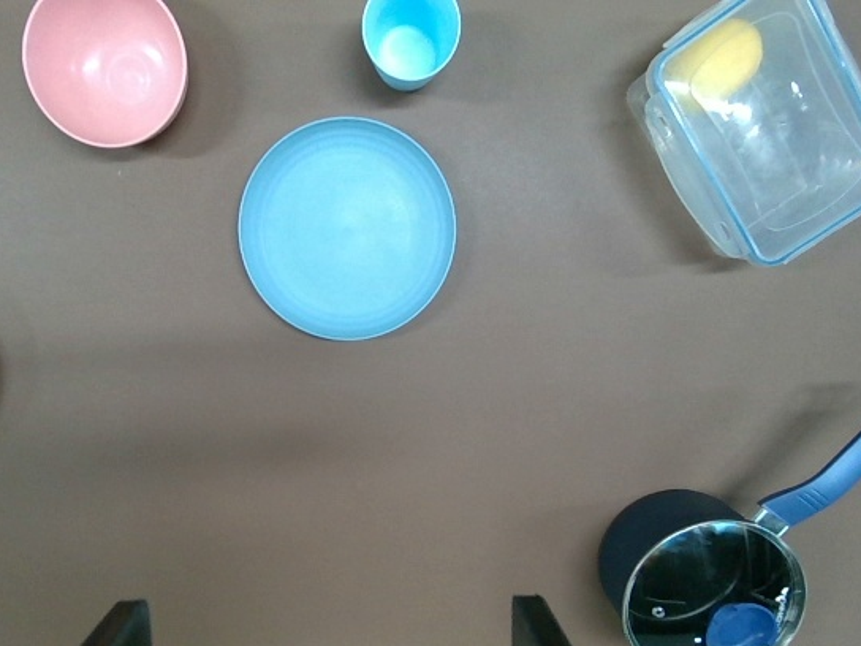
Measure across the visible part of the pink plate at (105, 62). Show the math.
Physical size: about 13.0 cm
Edge pixels: (26, 73), (185, 73)
Size in the image = 185 - 26 = 159 px
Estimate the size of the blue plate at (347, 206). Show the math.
Physical size: about 20.3 cm
Edge pixels: (347, 117), (347, 339)
Size in the image = 339 - 117 = 222 px
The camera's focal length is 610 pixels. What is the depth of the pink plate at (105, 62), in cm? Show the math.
Distance from the camera = focal length * physical size / size in the image = 610 * 13.0 / 159 = 49.9 cm
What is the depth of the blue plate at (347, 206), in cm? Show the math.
Distance from the camera = focal length * physical size / size in the image = 610 * 20.3 / 222 = 55.8 cm
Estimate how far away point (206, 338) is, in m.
0.603
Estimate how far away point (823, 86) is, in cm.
48.7
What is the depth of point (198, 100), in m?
0.557
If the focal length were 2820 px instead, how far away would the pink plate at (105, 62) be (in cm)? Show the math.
Distance from the camera = focal length * physical size / size in the image = 2820 * 13.0 / 159 = 230.6 cm
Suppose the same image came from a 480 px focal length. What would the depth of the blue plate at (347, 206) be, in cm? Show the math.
Distance from the camera = focal length * physical size / size in the image = 480 * 20.3 / 222 = 43.9 cm
